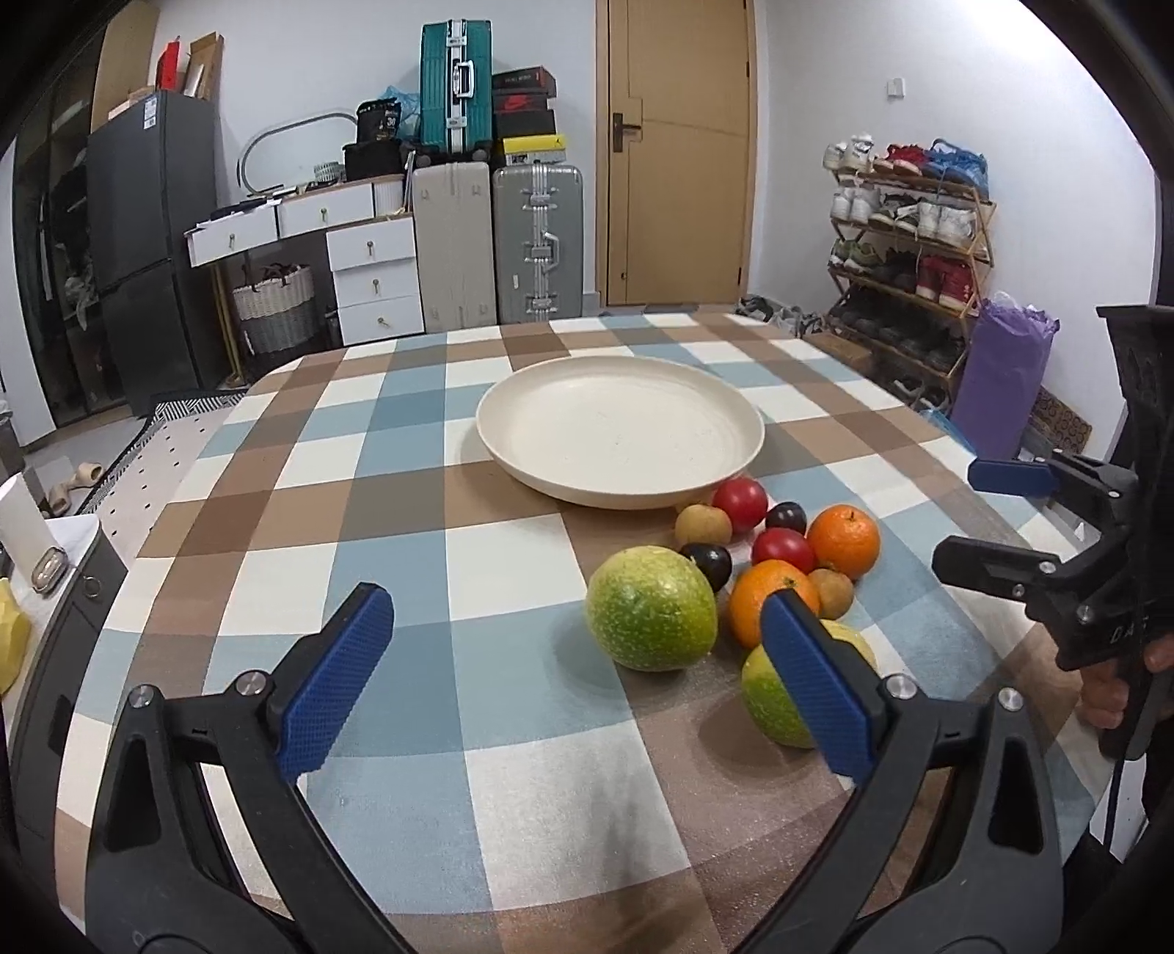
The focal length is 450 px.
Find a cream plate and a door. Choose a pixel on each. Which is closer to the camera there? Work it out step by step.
Cream plate: at (621, 436), depth ~ 37.6 cm
Door: at (678, 147), depth ~ 213.0 cm
Compare the depths: 37.6 < 213.0
Answer: cream plate
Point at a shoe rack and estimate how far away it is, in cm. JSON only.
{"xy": [910, 257], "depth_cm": 138.9}
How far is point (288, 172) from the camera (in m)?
1.56
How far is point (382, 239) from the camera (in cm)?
168.1
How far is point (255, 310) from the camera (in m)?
1.64
